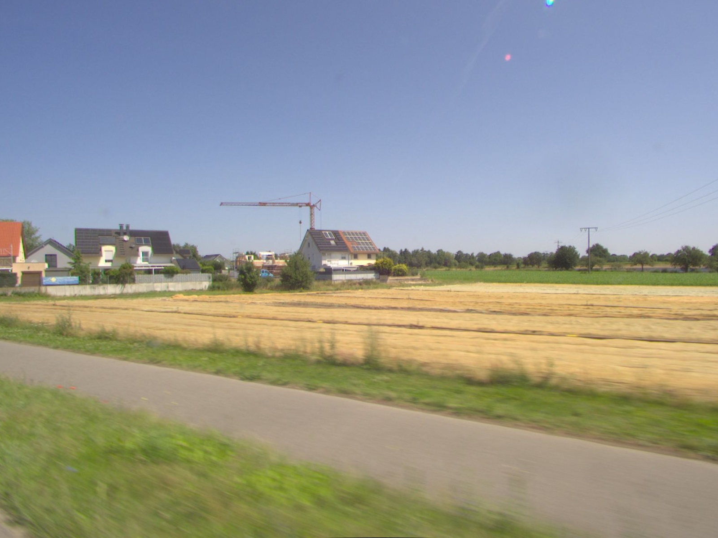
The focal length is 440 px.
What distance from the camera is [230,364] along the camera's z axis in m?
9.41

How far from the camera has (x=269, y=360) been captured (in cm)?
951

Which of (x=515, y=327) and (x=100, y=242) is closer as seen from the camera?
(x=515, y=327)

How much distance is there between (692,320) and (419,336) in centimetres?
1581

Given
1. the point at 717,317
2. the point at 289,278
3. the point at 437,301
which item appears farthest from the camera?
the point at 289,278

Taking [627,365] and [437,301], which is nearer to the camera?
[627,365]

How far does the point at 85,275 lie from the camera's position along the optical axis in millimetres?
64007

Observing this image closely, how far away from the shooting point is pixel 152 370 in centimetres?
928

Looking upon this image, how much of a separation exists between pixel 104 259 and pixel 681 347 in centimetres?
8145

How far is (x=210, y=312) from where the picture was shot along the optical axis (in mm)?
29092

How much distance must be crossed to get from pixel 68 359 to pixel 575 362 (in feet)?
39.0

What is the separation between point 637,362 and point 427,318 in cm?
1441

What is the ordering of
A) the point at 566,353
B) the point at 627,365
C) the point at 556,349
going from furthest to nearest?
the point at 556,349, the point at 566,353, the point at 627,365

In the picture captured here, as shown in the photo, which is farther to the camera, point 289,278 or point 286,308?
point 289,278

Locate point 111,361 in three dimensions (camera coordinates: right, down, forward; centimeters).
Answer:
(-574, 207, 1048)

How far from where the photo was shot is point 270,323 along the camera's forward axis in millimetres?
21540

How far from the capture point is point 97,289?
64.8 m

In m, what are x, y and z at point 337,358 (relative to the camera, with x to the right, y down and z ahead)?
(-0.44, 1.82, 9.23)

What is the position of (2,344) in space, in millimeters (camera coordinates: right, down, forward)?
(-10428, 2133, 13350)

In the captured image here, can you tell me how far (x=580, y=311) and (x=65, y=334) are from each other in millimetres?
26230

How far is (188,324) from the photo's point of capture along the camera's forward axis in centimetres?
2064

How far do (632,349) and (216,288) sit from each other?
67.6 meters

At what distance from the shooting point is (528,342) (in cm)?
1370
